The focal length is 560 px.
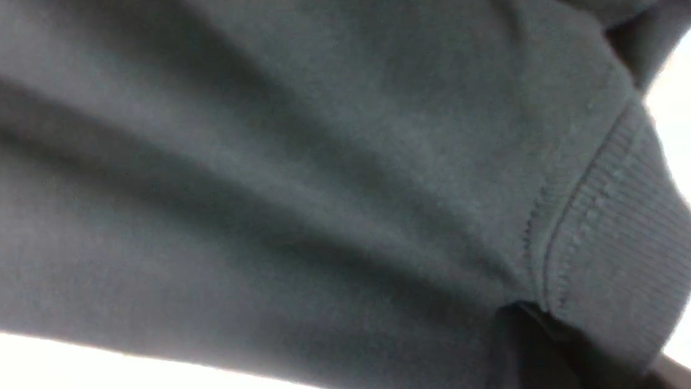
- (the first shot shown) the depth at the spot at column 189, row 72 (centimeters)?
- Depth: 12.8 centimetres.
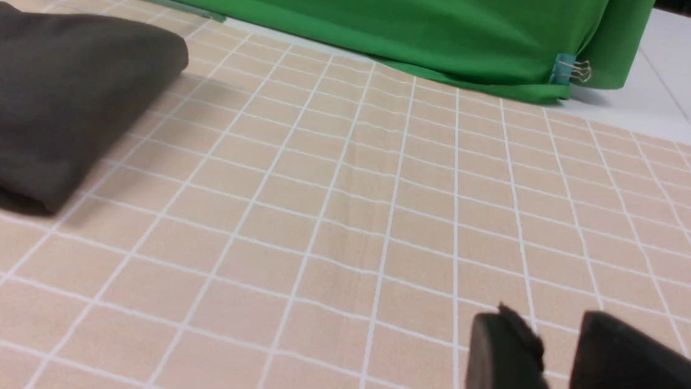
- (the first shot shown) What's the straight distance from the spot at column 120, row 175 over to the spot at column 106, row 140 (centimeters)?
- About 0.9 centimetres apart.
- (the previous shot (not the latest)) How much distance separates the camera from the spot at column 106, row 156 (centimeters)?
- About 13.8 centimetres.
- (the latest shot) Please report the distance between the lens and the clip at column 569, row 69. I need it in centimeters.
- 58.5 centimetres from the camera.
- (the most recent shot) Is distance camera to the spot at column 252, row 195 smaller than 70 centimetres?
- Yes
